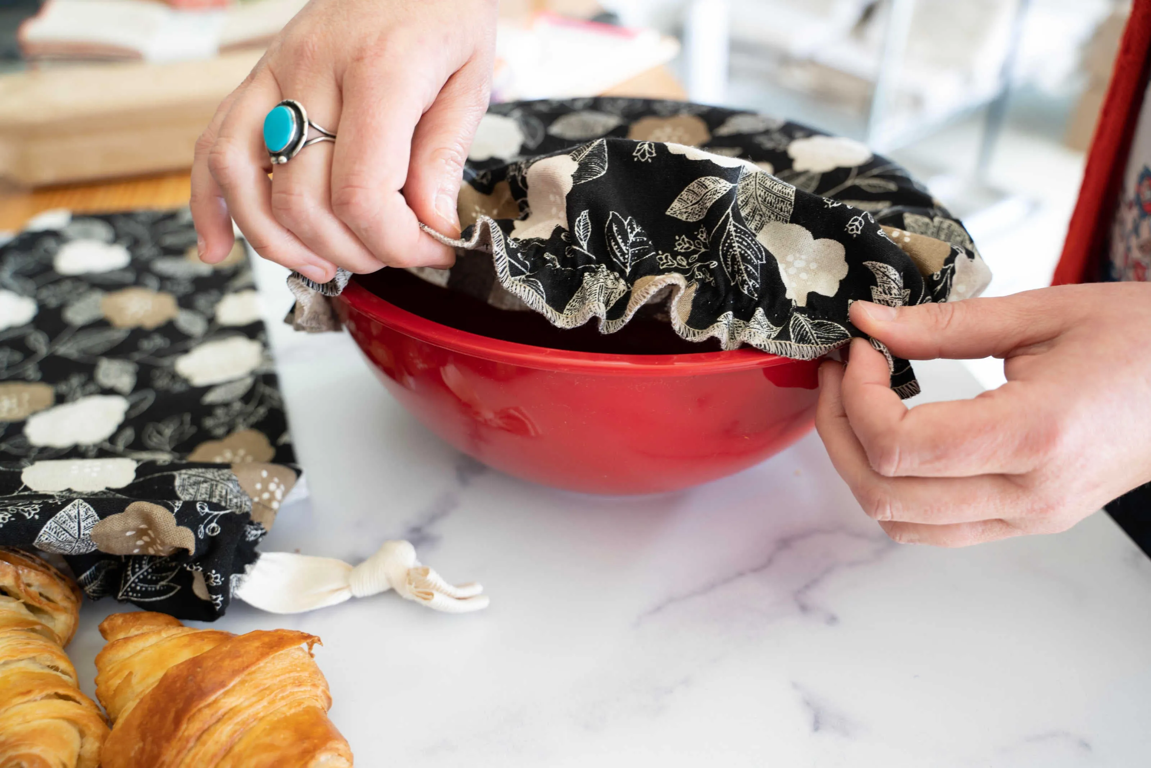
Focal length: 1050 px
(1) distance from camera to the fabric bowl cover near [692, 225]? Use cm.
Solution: It's 38.5 cm away.
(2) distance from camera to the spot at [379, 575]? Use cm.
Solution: It's 41.9 cm away.
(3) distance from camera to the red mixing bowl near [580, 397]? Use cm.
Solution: It's 38.2 cm away.
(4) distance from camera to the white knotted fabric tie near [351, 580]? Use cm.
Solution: It's 41.9 cm away.
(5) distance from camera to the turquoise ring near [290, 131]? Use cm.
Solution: It's 36.6 cm away.
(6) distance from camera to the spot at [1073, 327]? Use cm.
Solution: It's 34.7 cm away.
